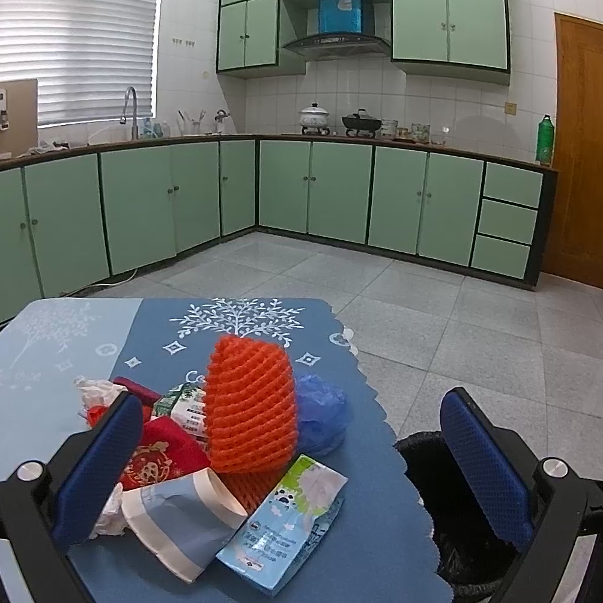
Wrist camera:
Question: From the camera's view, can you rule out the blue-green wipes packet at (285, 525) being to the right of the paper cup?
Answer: no

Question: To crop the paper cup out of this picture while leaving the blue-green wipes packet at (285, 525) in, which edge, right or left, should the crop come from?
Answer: left

